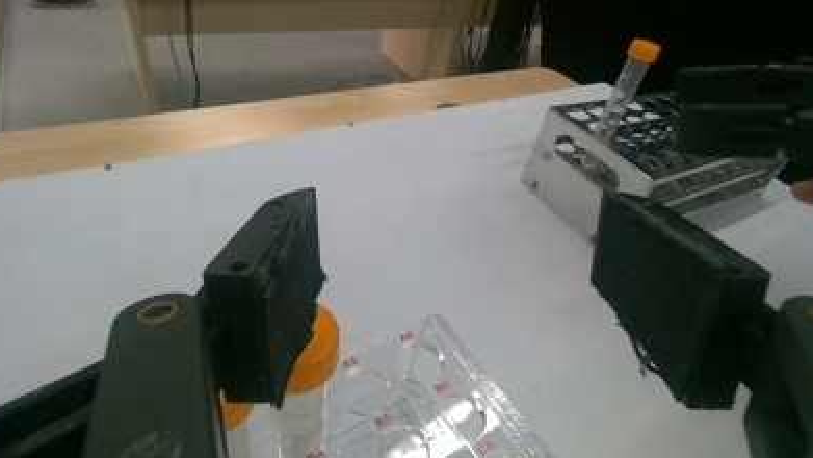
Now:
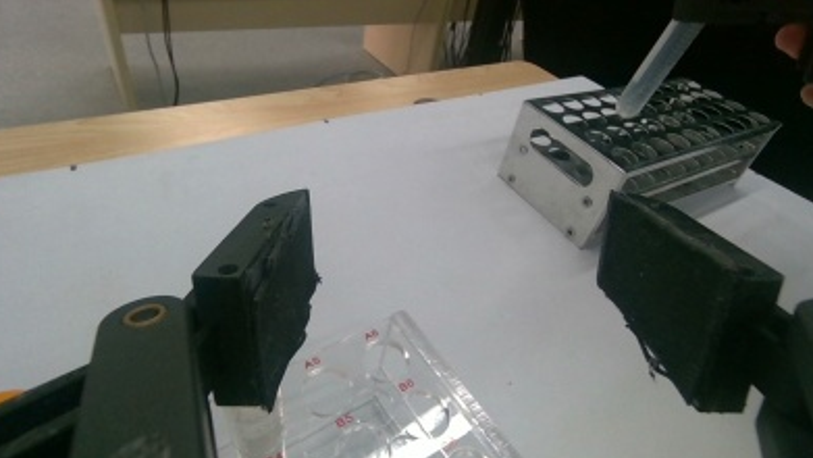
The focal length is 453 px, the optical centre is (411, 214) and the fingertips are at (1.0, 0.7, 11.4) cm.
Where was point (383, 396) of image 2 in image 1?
[414, 397]
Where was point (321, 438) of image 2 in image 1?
[351, 436]
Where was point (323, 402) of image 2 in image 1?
[360, 401]
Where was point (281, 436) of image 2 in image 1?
[322, 433]
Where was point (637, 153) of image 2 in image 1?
[664, 160]
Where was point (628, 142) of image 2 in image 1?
[655, 150]
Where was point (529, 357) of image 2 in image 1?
[556, 362]
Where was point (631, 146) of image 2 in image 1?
[657, 154]
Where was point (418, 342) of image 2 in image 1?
[453, 345]
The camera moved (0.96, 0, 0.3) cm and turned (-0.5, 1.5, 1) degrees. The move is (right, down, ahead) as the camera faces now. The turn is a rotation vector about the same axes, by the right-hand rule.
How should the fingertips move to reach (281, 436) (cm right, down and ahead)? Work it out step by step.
Match in image 1: (322, 433)
Lens distortion: small
Without the rotation = (322, 433) rotated by (0.5, -1.5, -1) degrees = (314, 431)
Shift in x = 314 - 281 = 33 px
Pixels from centre = 314 - 411 = -97 px
Depth = (focal length * move right - pixels from centre * move ahead) / shift = (453 * 0.96 - (-97) * 0.3) / 33 = (434.88 - (-29.1)) / 33 = 463.98 / 33 = 14.1 cm
Right of the camera = (x - centre x) * depth / focal length = (281 - 411) * 14.1 / 453 = -4.0 cm
Down from the camera = (y - centre y) * depth / focal length = (436 - 214) * 14.1 / 453 = 6.9 cm
From the fingertips = (right, down, depth) - fingertips = (-4.0, 6.9, 14.1) - (1.0, 0.7, 11.4) = (-5.0, 6.2, 2.7) cm
Between the fingers? no
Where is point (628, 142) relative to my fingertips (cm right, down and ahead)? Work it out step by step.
Match in image 1: (655, 150)
Lens distortion: small
Without the rotation = (655, 150) rotated by (0.5, -1.5, -1) degrees = (639, 143)
Shift in x = 639 - 628 = 11 px
Pixels from centre = 639 - 411 = 228 px
Depth = (focal length * move right - pixels from centre * move ahead) / shift = (453 * 0.96 - 228 * 0.3) / 11 = (434.88 - 68.4) / 11 = 366.48 / 11 = 33.3 cm
Right of the camera ≈ 16.2 cm
Down from the camera ≈ -5.3 cm
From the fingertips = (right, down, depth) - fingertips = (16.2, -5.3, 33.3) - (1.0, 0.7, 11.4) = (15.2, -6.0, 21.9) cm
Between the fingers? no
